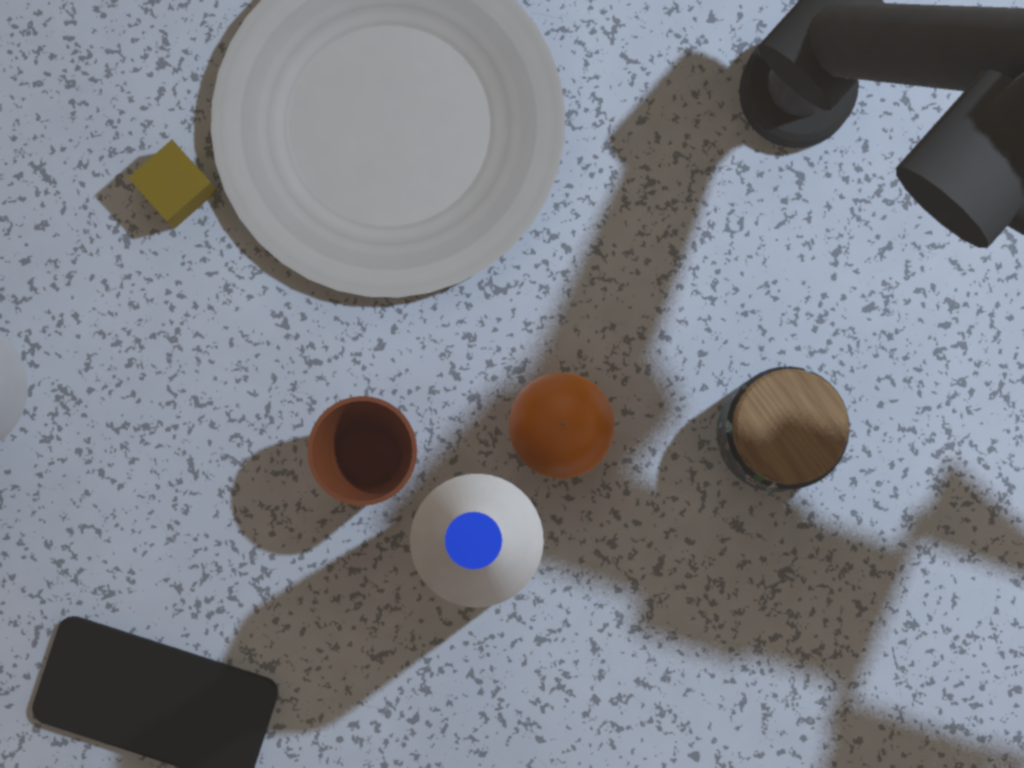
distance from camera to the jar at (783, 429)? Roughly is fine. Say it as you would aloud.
One hundred forty-six centimetres.

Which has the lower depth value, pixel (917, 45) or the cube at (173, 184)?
Pixel (917, 45).

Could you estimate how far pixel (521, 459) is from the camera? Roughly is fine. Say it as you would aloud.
One hundred fifty-two centimetres.

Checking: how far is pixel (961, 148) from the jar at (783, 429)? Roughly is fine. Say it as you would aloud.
Thirty-nine centimetres.

